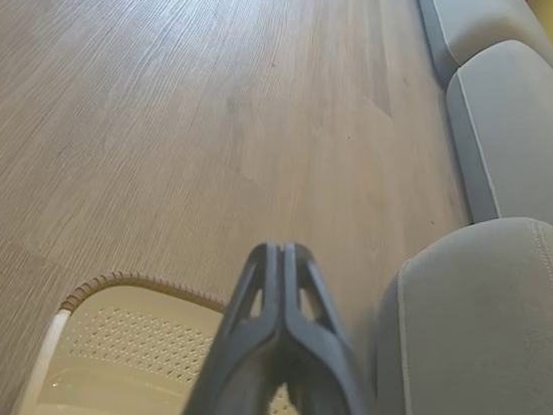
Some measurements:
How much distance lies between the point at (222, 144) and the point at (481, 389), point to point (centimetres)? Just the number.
54.7
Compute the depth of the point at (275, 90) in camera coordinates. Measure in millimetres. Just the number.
1067
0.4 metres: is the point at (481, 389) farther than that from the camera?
yes
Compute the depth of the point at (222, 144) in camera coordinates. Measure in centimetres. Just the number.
85.7
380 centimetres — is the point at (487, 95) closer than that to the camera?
yes
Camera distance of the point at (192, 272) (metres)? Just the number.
0.670
